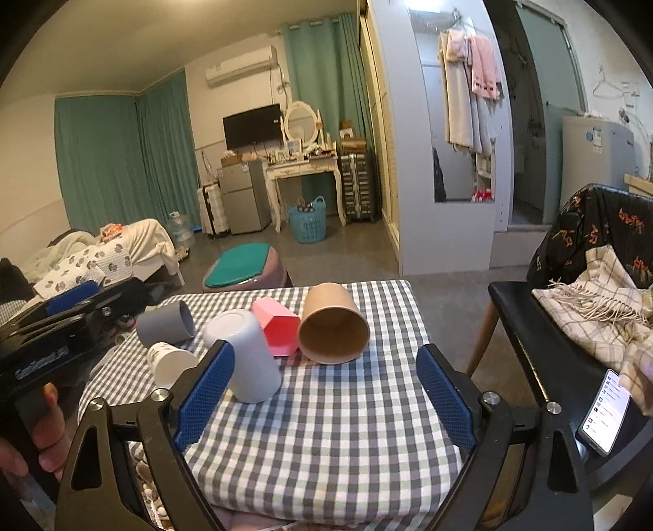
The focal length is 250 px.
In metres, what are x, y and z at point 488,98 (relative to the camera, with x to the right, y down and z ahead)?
(0.856, -0.930, 0.874)

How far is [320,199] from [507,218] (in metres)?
1.612

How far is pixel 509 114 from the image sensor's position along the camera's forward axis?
0.922m

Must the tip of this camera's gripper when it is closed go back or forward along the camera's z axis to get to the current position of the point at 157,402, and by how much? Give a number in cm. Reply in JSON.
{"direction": "back", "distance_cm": 6.7}

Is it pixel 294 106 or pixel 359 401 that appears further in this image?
pixel 294 106

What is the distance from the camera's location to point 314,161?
227.8 cm

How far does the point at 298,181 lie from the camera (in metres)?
2.612

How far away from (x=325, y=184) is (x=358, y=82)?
4.089ft

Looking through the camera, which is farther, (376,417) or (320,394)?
(320,394)

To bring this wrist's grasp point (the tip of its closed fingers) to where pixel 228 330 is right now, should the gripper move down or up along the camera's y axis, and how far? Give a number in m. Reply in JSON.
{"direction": "down", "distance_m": 0.021}

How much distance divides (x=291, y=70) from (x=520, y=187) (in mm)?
2791

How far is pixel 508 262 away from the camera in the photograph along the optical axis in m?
1.360

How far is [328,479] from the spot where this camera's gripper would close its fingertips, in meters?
0.157

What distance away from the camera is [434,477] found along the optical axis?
0.515 feet

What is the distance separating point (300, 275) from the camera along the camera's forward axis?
5.588 ft

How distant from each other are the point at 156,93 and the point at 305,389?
13.869 feet

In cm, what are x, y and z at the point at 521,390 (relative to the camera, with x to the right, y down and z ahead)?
(71.5, 42.5, 64.4)

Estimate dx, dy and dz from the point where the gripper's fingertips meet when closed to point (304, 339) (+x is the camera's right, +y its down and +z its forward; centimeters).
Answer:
(-2.9, 4.5, 18.2)

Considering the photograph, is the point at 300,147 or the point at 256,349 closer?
the point at 256,349

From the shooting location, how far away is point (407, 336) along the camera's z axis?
1.094ft

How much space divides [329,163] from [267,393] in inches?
91.63

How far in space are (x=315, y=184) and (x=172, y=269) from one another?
66.71 inches

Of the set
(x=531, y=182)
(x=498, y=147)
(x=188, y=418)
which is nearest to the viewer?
(x=188, y=418)

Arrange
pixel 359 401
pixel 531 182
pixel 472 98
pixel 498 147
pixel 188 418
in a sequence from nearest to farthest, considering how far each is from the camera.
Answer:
pixel 188 418 < pixel 359 401 < pixel 472 98 < pixel 498 147 < pixel 531 182

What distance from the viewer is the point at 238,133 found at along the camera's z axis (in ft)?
8.206

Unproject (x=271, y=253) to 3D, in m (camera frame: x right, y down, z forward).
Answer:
(-0.186, -0.073, 0.835)

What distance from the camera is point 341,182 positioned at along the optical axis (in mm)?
2339
